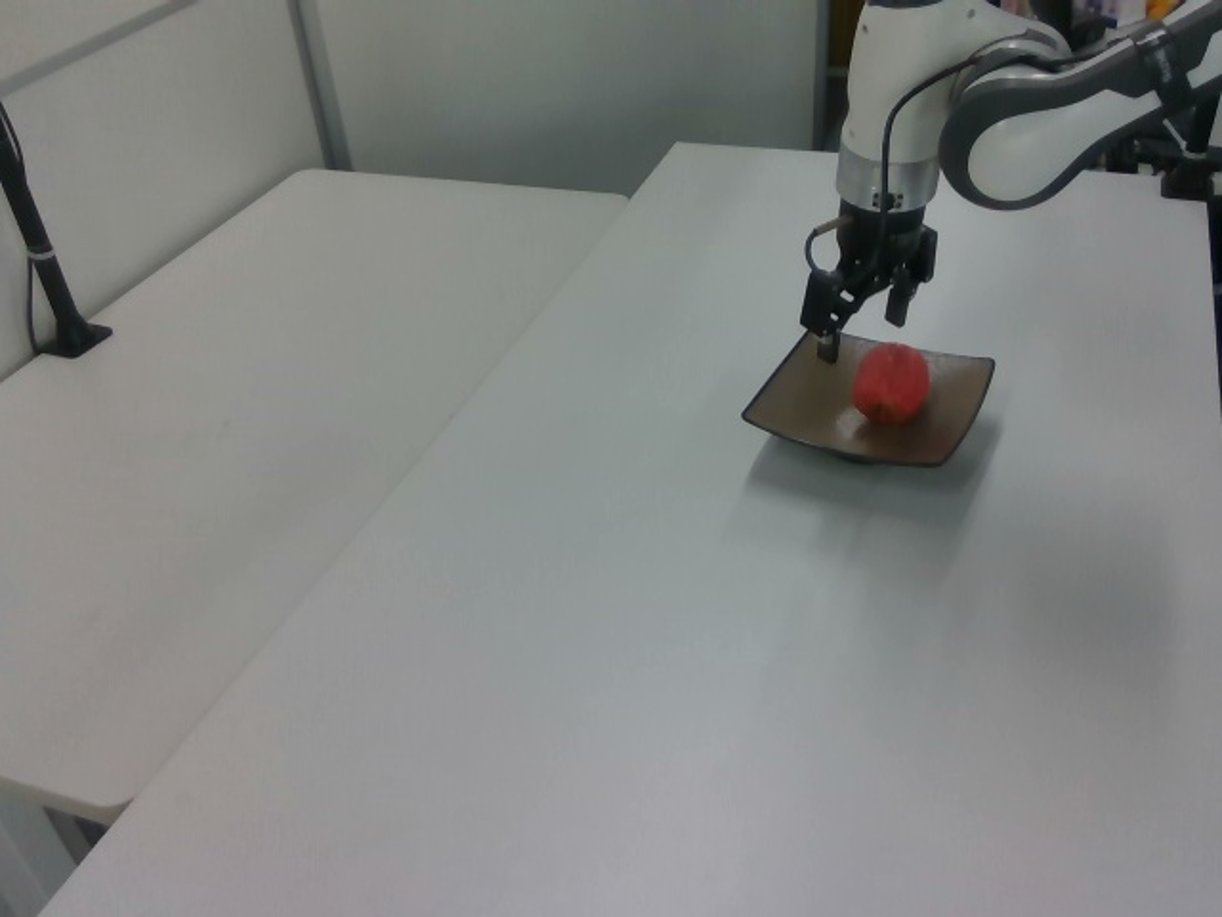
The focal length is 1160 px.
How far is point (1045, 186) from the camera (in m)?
0.863
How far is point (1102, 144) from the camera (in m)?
0.842
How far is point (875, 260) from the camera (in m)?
1.039
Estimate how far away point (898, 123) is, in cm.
94.2
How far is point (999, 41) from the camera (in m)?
0.905
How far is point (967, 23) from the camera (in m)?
0.899
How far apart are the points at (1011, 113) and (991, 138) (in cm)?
2.1
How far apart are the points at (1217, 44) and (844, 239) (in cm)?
33.7
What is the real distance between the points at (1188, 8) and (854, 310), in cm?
37.1
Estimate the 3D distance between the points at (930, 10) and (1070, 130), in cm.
14.4
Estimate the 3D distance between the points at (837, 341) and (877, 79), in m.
0.260
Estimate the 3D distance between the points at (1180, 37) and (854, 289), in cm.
35.0
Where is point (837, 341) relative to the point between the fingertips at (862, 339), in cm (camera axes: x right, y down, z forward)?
-3.3, 0.6, -4.5
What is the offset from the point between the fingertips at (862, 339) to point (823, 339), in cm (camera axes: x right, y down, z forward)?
-4.5, 0.4, -4.0
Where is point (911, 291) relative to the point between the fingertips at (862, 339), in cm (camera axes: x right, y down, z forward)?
4.4, -4.4, -1.8
